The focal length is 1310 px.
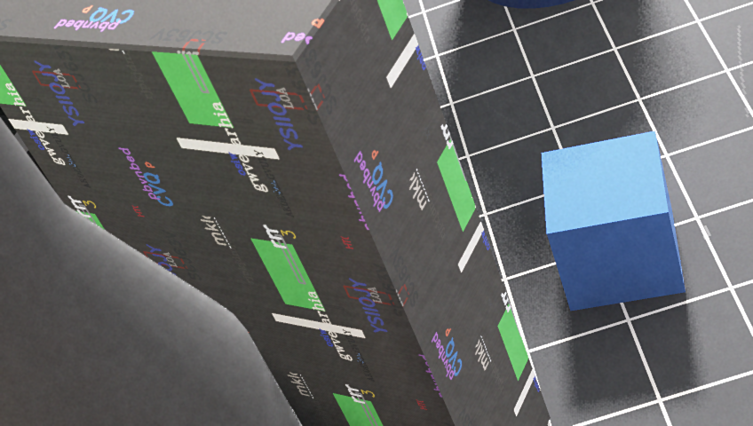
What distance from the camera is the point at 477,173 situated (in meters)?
0.442

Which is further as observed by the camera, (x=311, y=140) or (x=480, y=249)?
(x=480, y=249)

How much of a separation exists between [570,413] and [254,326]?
9.8 centimetres

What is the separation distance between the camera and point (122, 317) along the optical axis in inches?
7.59

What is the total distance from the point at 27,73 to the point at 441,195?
3.66 inches

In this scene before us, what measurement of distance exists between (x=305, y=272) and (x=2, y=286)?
0.379 ft

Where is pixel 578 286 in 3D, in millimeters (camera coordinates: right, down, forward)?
(59, 21, 380)

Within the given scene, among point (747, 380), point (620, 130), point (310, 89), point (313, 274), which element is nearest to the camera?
point (310, 89)

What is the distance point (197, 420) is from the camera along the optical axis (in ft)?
0.656

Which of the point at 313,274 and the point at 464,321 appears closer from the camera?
the point at 313,274

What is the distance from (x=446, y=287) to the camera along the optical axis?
0.977 ft

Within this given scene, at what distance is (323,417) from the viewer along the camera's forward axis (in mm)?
338

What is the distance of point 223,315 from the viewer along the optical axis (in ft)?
0.719

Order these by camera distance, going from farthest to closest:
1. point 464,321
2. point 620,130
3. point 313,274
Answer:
point 620,130
point 464,321
point 313,274

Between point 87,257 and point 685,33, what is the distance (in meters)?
0.317

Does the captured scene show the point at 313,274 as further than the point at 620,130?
No

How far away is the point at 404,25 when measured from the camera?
10.54 inches

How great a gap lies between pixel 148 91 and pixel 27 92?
36mm

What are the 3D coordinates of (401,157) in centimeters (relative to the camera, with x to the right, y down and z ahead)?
(0.5, -1.2, 27.3)

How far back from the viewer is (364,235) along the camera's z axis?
0.267 metres

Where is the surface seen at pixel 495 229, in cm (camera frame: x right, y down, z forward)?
(3.8, 0.5, 42.1)

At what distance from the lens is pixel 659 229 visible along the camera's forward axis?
36.2 centimetres

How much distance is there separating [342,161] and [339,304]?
4.9 cm
